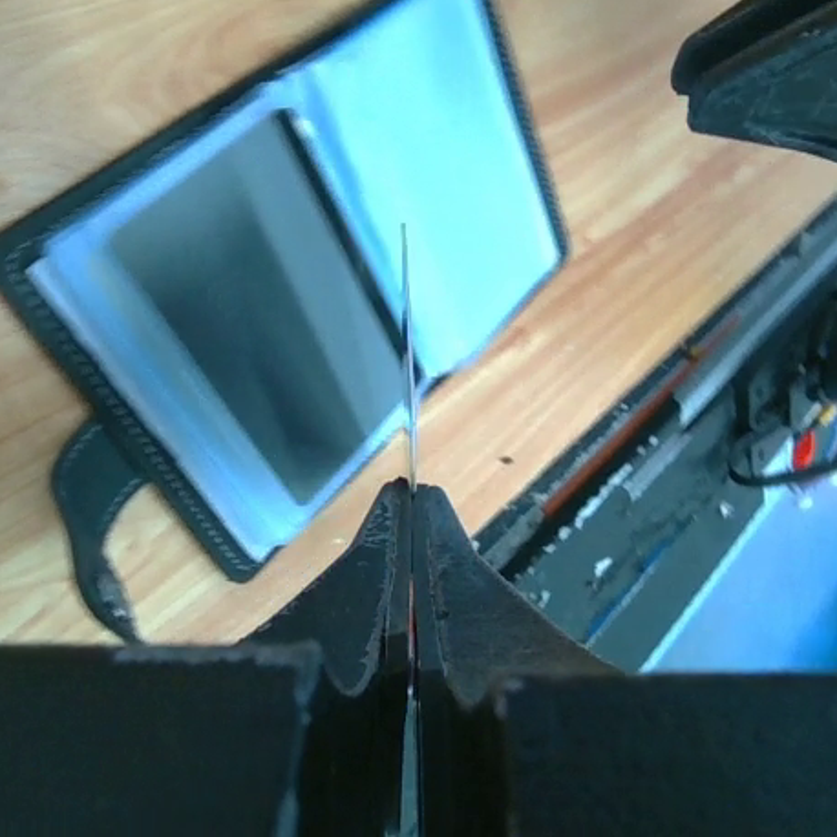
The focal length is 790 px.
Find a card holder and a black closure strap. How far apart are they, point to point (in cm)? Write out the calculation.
Card holder: pixel (198, 278), depth: about 17.6 cm
Black closure strap: pixel (95, 479), depth: about 17.4 cm
Gap across the image: about 5.0 cm
Depth gap = 17.6 - 17.4 = 0.2 cm
Straight-line distance = sqrt(gap across the image^2 + depth gap^2) = sqrt(5.0^2 + 0.2^2) = 5.0 cm
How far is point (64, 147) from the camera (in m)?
0.157
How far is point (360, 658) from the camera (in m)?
0.072
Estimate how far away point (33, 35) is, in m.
0.149
